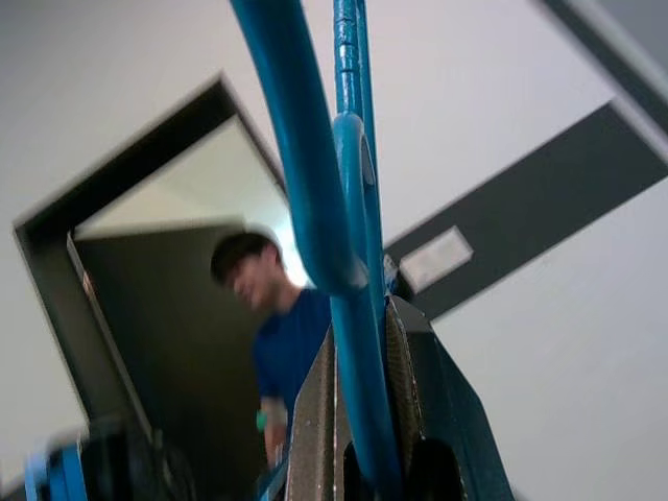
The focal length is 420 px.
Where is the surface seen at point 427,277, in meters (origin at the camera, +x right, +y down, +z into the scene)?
(0.225, 0.082, 1.014)

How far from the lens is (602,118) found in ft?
3.291

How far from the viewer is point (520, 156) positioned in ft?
3.373

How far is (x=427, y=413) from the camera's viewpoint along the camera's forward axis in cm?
6.6

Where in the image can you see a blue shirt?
(277, 334)

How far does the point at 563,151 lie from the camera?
3.302 feet

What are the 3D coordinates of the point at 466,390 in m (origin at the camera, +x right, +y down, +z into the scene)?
(0.023, 0.026, 0.074)

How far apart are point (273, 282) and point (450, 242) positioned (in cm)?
48.4

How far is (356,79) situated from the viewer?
0.112 metres

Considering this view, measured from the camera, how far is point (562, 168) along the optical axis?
3.279ft

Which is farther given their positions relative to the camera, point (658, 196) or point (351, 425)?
point (658, 196)

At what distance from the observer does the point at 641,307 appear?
89.7 centimetres

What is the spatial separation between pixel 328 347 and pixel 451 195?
3.331 ft

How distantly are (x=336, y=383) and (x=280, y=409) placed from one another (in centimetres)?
116.6

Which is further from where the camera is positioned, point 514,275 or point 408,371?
point 514,275

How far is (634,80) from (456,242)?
1.886 ft

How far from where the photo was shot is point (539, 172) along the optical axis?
3.311 feet

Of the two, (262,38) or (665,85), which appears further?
(665,85)
